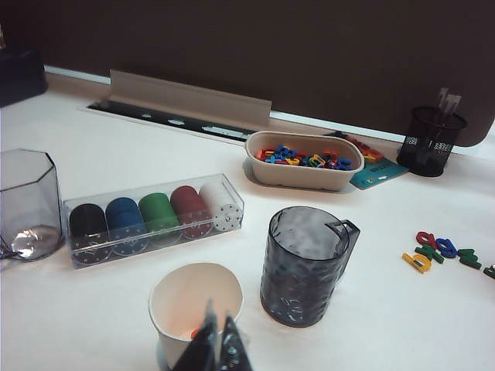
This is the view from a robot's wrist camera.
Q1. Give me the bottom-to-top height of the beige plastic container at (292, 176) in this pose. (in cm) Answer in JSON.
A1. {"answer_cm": 4.4}

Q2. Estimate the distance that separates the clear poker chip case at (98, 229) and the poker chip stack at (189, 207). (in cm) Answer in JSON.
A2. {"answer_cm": 10.4}

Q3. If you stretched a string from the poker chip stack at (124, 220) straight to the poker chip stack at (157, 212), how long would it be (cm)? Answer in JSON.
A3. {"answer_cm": 3.8}

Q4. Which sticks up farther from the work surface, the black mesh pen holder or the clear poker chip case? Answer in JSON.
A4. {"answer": "black mesh pen holder"}

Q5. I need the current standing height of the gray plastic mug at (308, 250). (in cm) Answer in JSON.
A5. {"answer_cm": 9.8}

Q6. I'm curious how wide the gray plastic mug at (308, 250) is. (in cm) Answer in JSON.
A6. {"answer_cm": 7.1}

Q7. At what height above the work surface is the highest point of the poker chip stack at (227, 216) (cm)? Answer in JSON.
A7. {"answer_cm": 4.2}

